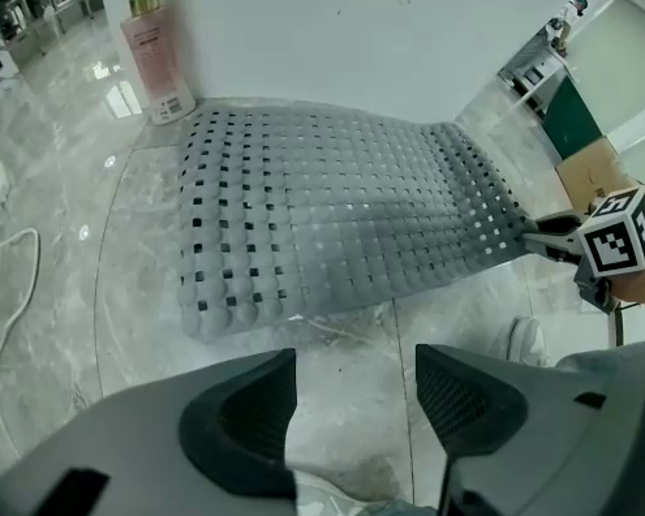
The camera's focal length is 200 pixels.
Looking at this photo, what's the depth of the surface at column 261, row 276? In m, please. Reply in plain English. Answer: The surface at column 261, row 276 appears at a camera distance of 0.215 meters.
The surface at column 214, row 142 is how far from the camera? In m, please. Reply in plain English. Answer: Along the camera's viewing axis, the surface at column 214, row 142 is 0.248 meters out.
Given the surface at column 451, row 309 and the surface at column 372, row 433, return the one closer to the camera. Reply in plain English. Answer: Checking the surface at column 451, row 309 against the surface at column 372, row 433, the one with less depth is the surface at column 372, row 433.
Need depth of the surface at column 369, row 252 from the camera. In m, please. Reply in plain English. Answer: The camera sees the surface at column 369, row 252 at a depth of 0.256 meters.
